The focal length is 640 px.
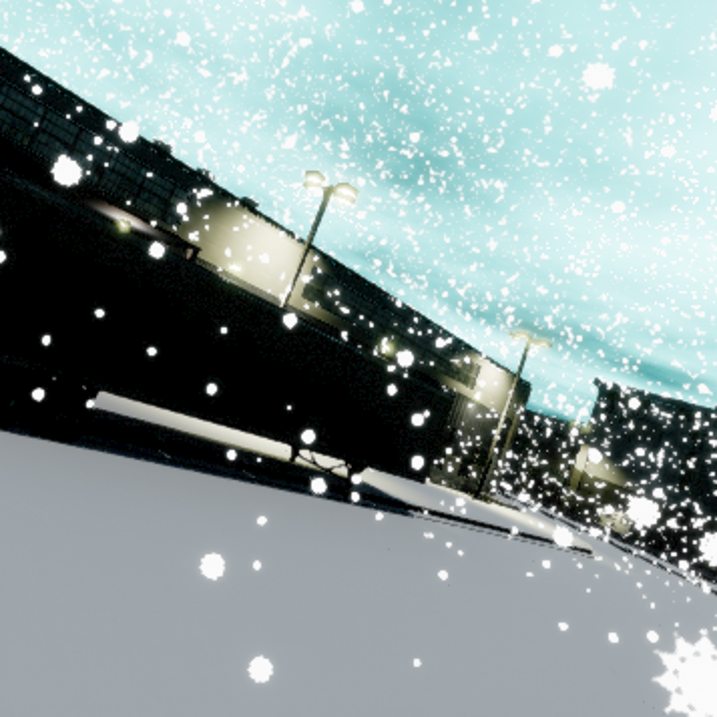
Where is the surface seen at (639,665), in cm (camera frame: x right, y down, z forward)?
(515, 564, 1370)

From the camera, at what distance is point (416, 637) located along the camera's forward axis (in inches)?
364

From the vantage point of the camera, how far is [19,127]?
17383 millimetres

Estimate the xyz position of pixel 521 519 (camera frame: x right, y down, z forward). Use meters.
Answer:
(8.29, 8.20, 36.75)

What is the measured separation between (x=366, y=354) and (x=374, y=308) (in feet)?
48.0

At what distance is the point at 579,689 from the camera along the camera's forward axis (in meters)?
10.2

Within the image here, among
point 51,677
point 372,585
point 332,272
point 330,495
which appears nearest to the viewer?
point 51,677

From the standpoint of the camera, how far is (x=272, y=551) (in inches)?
402

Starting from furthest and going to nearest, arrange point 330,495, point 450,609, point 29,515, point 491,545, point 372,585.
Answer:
point 491,545 → point 330,495 → point 450,609 → point 372,585 → point 29,515

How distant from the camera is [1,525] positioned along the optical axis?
21.8 feet

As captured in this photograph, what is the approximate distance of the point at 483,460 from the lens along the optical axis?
4275cm

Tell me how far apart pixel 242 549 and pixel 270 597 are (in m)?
1.57

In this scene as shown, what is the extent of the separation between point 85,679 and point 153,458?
8597 mm

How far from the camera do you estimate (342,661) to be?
7274 millimetres

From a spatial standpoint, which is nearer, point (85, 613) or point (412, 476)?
point (85, 613)

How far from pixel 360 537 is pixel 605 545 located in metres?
41.0

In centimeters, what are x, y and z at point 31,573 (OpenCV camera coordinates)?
(-305, 196, 592)

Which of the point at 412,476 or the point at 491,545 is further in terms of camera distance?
the point at 491,545

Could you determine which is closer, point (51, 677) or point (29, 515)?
point (51, 677)

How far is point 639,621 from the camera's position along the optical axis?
19.4 metres

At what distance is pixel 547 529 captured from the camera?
124 feet

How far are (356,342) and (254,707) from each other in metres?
25.7

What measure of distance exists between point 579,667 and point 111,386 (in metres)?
9.09
